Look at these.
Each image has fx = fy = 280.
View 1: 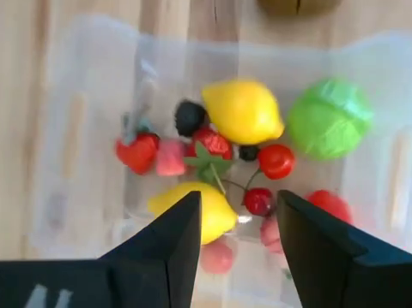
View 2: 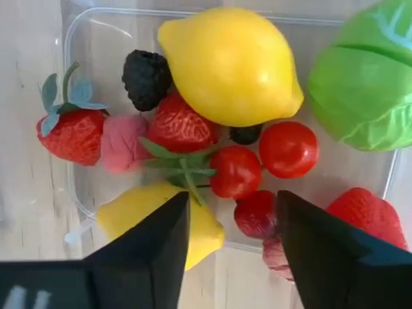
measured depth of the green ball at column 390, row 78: 89 mm.
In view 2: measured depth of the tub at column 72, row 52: 150 mm.
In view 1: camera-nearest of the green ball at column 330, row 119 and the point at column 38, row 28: The green ball at column 330, row 119.
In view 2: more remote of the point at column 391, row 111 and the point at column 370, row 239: The point at column 391, row 111.
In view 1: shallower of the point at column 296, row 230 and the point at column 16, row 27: The point at column 296, row 230.
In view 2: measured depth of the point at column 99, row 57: 147 mm.
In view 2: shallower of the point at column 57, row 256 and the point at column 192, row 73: The point at column 192, row 73.
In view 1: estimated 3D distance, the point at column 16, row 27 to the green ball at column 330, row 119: 277 mm.
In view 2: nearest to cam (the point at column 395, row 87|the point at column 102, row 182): The point at column 395, row 87.
